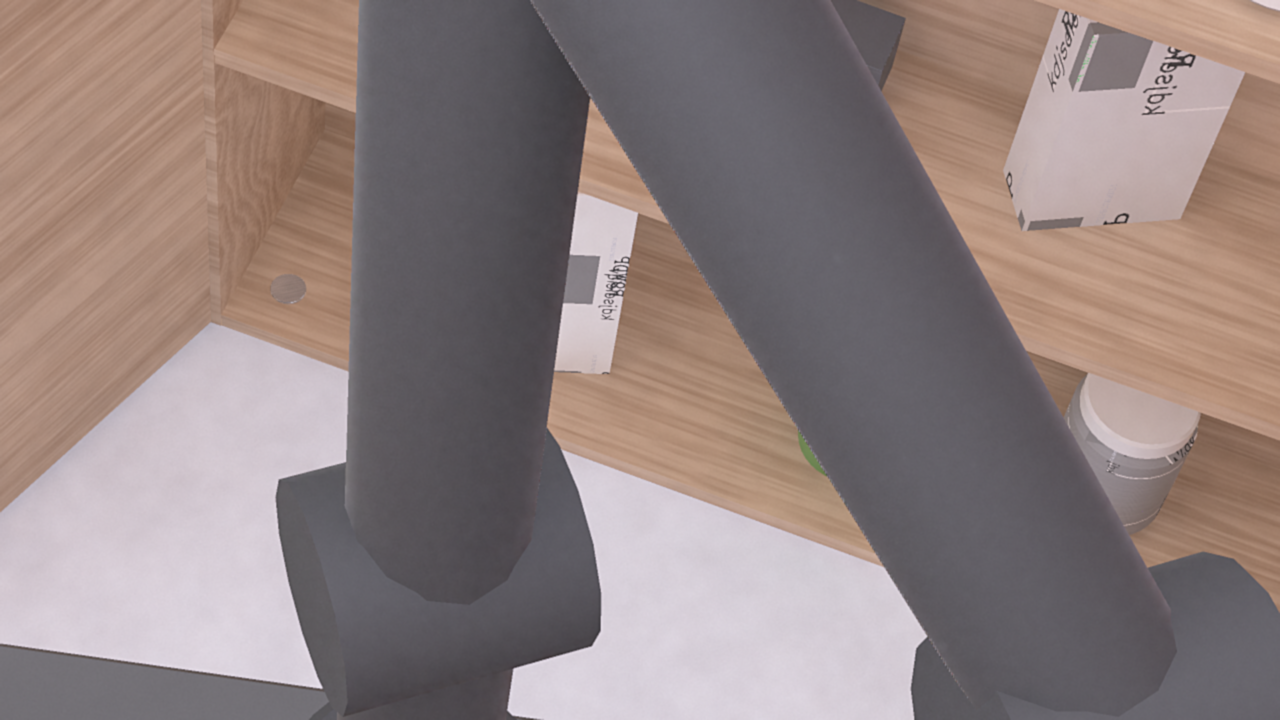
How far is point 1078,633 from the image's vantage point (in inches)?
20.40

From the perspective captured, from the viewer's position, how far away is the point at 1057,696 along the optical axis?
52.5 centimetres

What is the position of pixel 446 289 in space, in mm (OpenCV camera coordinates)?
(-36, -13, 528)

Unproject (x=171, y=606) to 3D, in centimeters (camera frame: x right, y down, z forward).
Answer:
(-27.6, 14.5, 166.5)

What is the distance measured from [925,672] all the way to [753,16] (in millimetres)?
165

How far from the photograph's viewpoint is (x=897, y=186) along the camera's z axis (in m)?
0.475

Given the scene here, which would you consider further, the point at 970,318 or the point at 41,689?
the point at 41,689

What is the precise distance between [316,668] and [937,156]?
37.85 inches

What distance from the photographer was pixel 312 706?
800mm

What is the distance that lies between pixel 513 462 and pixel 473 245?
8.1cm

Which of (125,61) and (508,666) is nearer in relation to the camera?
(508,666)

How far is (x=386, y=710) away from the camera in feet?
2.196

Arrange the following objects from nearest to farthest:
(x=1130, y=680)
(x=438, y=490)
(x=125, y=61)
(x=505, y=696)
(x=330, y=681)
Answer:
(x=1130, y=680) < (x=438, y=490) < (x=330, y=681) < (x=505, y=696) < (x=125, y=61)

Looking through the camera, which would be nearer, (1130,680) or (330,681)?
(1130,680)

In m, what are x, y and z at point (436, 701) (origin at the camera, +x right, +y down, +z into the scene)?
(-0.048, 0.080, 0.662)

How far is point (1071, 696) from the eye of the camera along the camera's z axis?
0.525 m

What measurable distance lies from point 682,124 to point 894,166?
40 mm

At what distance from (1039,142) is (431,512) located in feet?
3.149

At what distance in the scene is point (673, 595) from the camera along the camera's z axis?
1.706 meters

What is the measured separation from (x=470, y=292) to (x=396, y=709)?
17.0cm

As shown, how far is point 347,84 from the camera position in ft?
5.099

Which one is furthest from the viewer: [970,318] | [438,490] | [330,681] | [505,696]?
[505,696]

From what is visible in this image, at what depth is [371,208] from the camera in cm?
52.2
